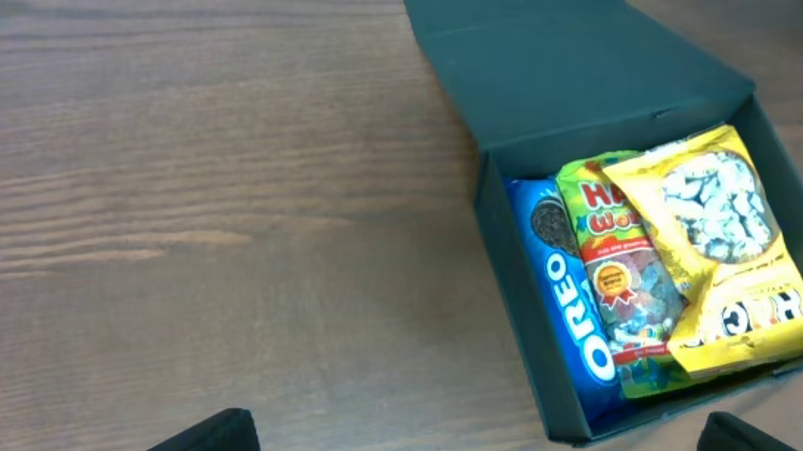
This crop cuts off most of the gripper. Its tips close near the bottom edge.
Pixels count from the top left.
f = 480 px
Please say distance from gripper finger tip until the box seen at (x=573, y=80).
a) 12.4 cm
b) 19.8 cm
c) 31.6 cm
c
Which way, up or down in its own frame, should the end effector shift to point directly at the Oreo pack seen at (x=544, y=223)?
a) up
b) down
b
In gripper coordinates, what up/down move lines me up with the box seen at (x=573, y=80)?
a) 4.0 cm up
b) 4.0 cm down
a
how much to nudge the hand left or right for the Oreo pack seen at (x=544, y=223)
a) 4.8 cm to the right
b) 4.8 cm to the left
a
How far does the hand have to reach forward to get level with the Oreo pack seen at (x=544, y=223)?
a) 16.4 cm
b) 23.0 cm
b
